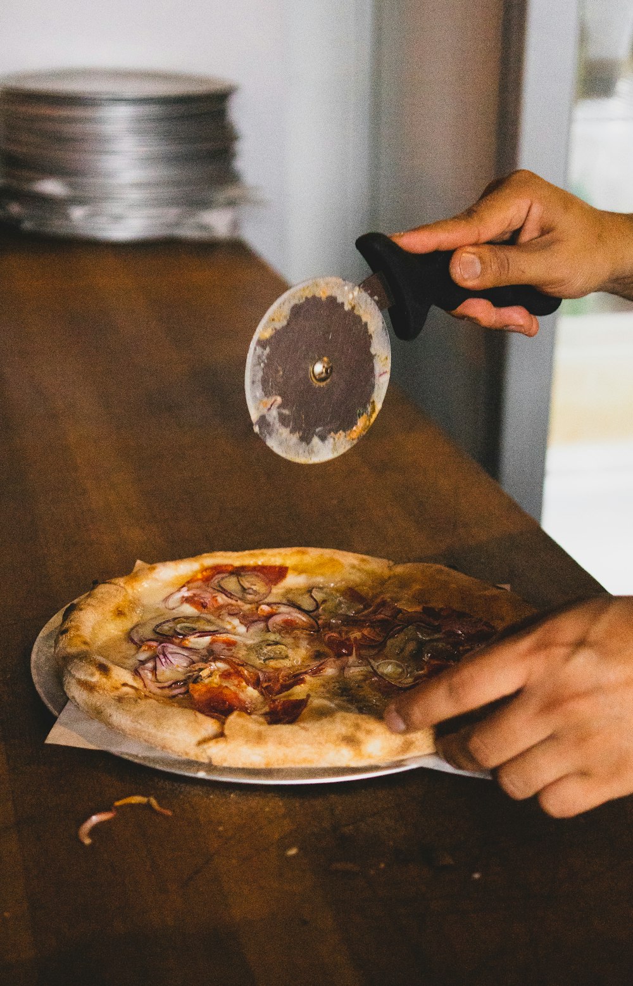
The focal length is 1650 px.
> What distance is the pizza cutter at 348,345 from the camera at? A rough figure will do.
953 millimeters
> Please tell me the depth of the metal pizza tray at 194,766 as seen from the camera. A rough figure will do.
838 millimeters
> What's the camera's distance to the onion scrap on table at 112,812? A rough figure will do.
823 millimeters
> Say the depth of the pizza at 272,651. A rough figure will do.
947 millimeters
